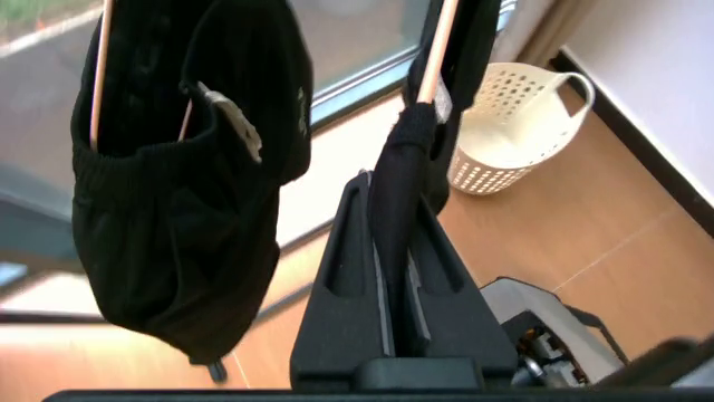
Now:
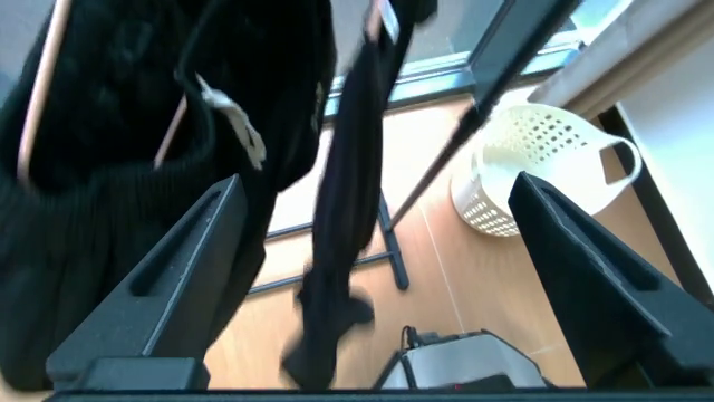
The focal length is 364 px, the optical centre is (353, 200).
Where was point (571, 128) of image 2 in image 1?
[526, 77]
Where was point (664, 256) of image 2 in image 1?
[645, 171]
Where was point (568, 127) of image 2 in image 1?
[523, 77]
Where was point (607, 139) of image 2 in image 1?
[559, 77]
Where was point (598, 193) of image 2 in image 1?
[565, 128]
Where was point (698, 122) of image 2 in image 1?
[636, 42]
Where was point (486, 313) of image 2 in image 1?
[499, 265]
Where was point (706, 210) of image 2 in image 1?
[667, 118]
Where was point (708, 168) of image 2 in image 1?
[657, 80]
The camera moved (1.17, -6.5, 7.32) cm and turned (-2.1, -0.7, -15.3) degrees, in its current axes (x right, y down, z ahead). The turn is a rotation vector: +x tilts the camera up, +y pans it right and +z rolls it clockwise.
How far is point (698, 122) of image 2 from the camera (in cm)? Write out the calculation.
Same point in image 1: (636, 42)
Lens distortion: small
With the camera's turn undone = (636, 42) rotated by (2.1, 0.7, 15.3) degrees = (681, 108)
Disparity in x = 681 − 698 = -17 px
Pixels from centre = 681 − 353 = 328 px
Depth = (focal length × move right − pixels from centre × move ahead) / disparity = (364 × 1.17 − 328 × 7.32) / (-17) = (425.88 − 2400.96) / (-17) = -1975.08 / (-17) = 116.2 cm
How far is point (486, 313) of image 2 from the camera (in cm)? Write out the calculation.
Same point in image 1: (499, 265)
Lens distortion: small
With the camera's turn undone = (499, 265) rotated by (2.1, 0.7, 15.3) degrees = (482, 288)
Disparity in y = 288 − 313 = -25 px
Pixels from centre = 288 − 200 = 88 px
Depth = (focal length × move down − pixels from centre × move ahead) / disparity = (364 × (-6.5) − 88 × 7.32) / (-25) = (-2366 − 644.16) / (-25) = -3010.16 / (-25) = 120.4 cm
